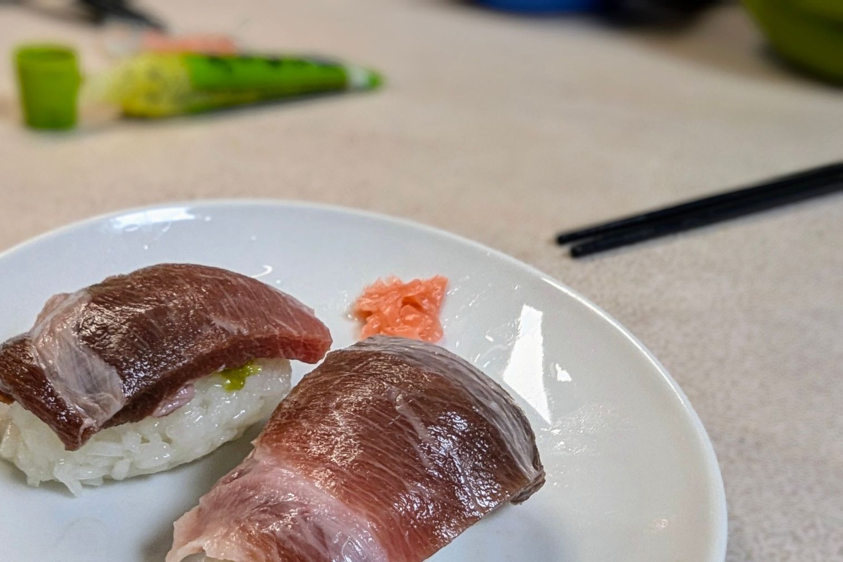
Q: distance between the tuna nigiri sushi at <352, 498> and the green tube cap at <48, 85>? About 24.5 cm
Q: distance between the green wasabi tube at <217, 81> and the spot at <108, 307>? About 21.3 cm
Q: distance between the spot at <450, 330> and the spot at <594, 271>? About 8.9 cm
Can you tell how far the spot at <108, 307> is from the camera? About 24.0 cm
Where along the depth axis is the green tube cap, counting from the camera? About 39.7 cm
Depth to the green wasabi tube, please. About 42.6 cm
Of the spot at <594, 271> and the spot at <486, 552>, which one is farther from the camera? The spot at <594, 271>
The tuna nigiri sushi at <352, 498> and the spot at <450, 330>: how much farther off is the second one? About 6.4 cm
